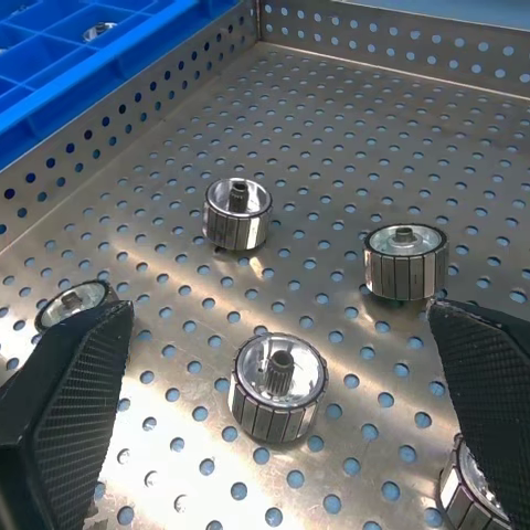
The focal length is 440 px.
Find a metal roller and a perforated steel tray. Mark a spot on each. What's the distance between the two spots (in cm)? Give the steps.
Metal roller: pixel (278, 374), depth ≈ 16.7 cm
Perforated steel tray: pixel (358, 146), depth ≈ 31.1 cm
Gap across the image ≈ 14.6 cm
Depth gap = 31.1 - 16.7 = 14.4 cm
Distance = √(gap across the image² + depth gap²) = √(14.6² + 14.4²) = 20.5 cm
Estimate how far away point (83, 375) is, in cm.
7.1
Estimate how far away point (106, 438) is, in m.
0.083
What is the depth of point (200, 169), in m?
0.314
